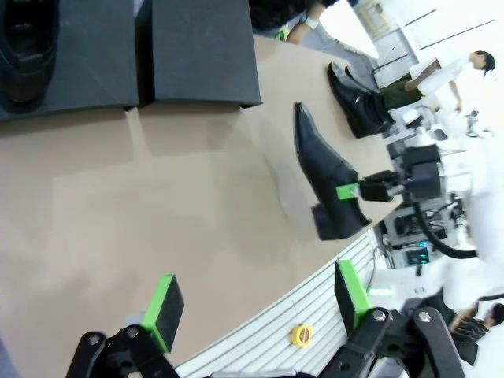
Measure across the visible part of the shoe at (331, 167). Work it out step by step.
True size: about 8.2 cm
Endpoints: (305, 175), (348, 163)
Apparent size = sqrt((348 - 305)^2 + (175 - 163)^2) = 45 px
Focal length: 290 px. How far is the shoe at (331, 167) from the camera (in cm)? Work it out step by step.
Depth = focal length * true size / apparent size = 290 * 8.2 / 45 = 52.8 cm
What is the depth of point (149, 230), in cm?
38.9
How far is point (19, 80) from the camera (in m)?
0.199
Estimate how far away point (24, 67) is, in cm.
19.1
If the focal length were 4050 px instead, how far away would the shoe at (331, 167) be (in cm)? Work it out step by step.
Depth = focal length * true size / apparent size = 4050 * 8.2 / 45 = 738.0 cm
